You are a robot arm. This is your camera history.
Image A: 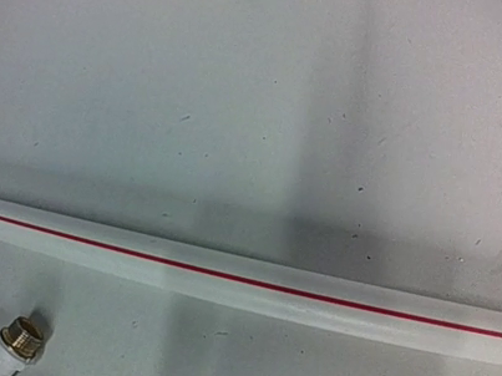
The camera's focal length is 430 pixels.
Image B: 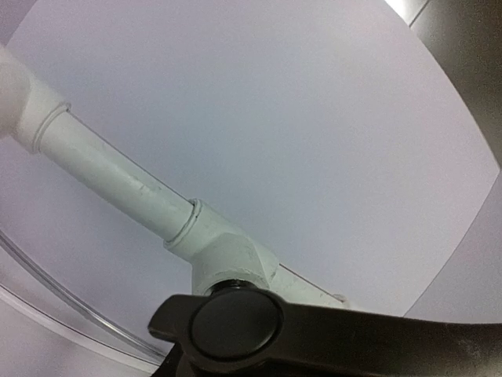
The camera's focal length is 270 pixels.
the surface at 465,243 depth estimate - 0.577 m
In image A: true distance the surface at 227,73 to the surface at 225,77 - 0.004 m
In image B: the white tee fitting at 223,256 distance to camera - 0.125 m
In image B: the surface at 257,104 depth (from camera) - 0.453 m
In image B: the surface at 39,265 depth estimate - 0.452 m
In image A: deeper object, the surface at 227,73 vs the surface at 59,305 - the surface at 227,73
